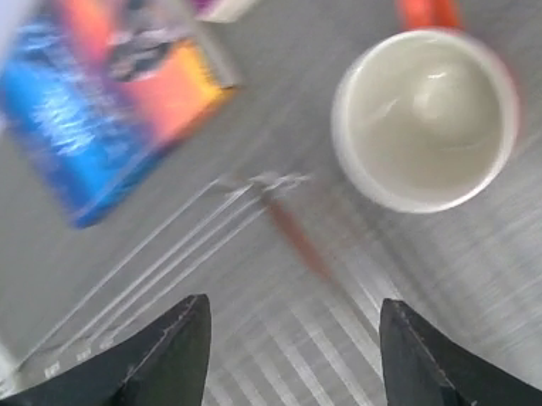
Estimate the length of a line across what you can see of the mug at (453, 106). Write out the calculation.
True size ≈ 8.0 cm
Edge pixels: (360, 57), (514, 139)
Apparent size = √((514 - 360)² + (139 - 57)²) = 174 px
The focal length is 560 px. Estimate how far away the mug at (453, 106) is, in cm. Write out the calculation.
Depth = focal length · true size / apparent size = 560 · 8.0 / 174 = 25.7 cm
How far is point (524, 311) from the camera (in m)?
0.362
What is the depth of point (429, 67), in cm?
26.2
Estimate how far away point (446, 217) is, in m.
0.368
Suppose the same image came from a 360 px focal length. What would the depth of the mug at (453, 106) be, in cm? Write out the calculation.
Depth = focal length · true size / apparent size = 360 · 8.0 / 174 = 16.6 cm
